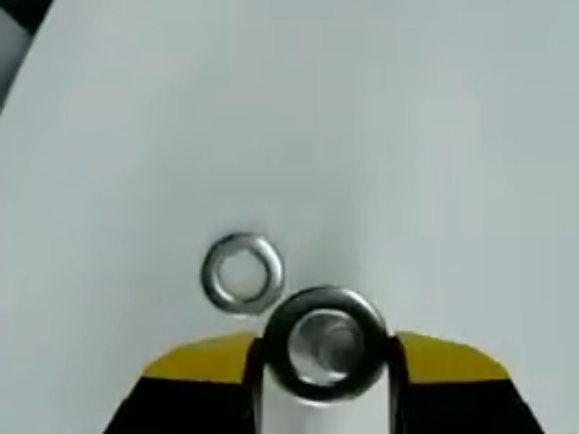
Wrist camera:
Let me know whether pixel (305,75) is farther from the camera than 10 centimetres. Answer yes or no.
Yes
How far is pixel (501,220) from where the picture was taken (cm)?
Roughly 21 centimetres.
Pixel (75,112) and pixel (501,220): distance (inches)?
approx 9 inches
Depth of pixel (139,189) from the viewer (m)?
0.21 metres, roughly.
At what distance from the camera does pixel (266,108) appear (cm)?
Looks like 22 centimetres.
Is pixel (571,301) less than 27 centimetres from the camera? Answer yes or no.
Yes
